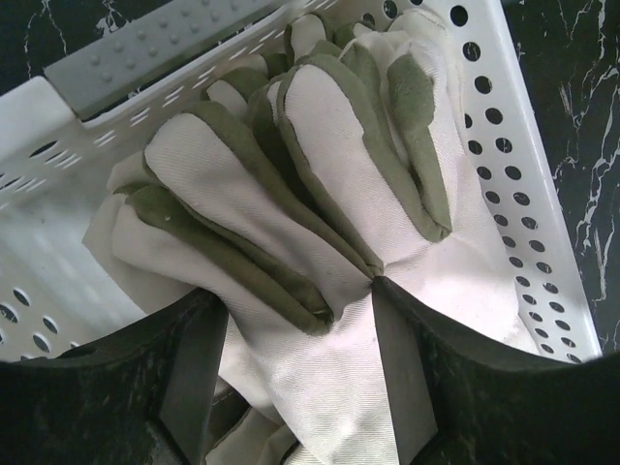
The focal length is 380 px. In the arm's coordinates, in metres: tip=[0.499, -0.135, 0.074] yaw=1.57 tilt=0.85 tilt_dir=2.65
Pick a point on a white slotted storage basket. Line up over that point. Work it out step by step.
White slotted storage basket: at (61, 302)
Spot straight below the gripper: (300, 283)
Gap right in the picture ≈ -0.087 m
Gap up in the picture ≈ -0.013 m
Picture right, in the arm's axes = (cos(yaw), sin(yaw)) = (cos(1.57), sin(1.57)) = (0.001, 1.000)
Picture up, in the arm's axes = (-sin(yaw), cos(yaw)) = (-1.000, 0.001)
Move = gap right × picture right + gap up × picture up = -0.087 × (0.001, 1.000) + (-0.013) × (-1.000, 0.001) = (0.013, -0.087) m
Target = tip + move = (0.499, -0.135) + (0.013, -0.087) = (0.512, -0.222) m
Distance to move = √(0.013² + (-0.087)²) = 0.088 m
Lined up before moving (within 0.02 m)? 0.088 ≥ 0.02, so no
